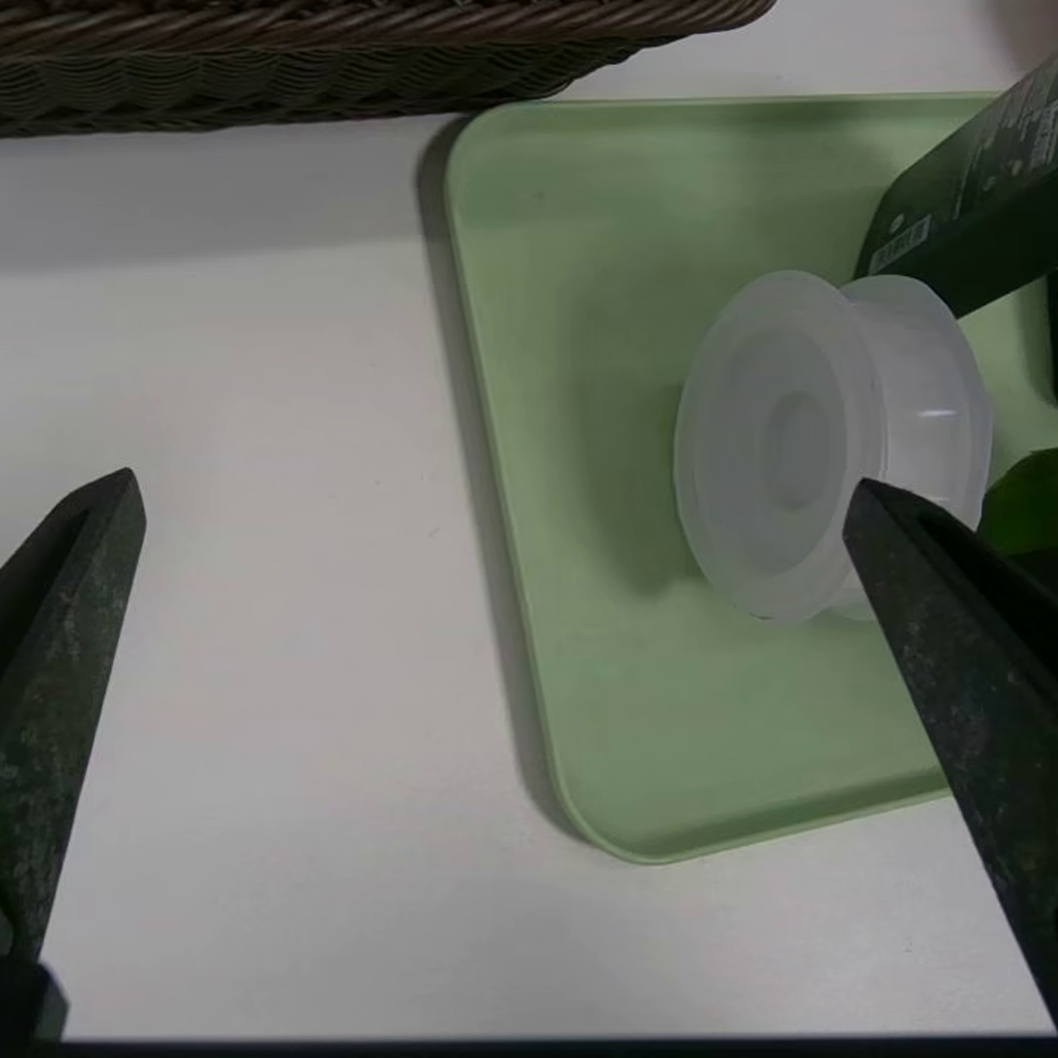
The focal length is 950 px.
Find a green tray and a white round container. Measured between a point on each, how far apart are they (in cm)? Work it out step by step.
Green tray: pixel (731, 722), depth ≈ 32.5 cm
White round container: pixel (835, 394), depth ≈ 25.7 cm
Gap in the image plane ≈ 10.3 cm
Depth gap = 32.5 - 25.7 = 6.8 cm
Total distance = sqrt(gap in the image plane^2 + depth gap^2) = sqrt(10.3^2 + 6.8^2) = 12.3 cm
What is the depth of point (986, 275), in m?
0.320
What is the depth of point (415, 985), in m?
0.289
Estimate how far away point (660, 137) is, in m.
0.365
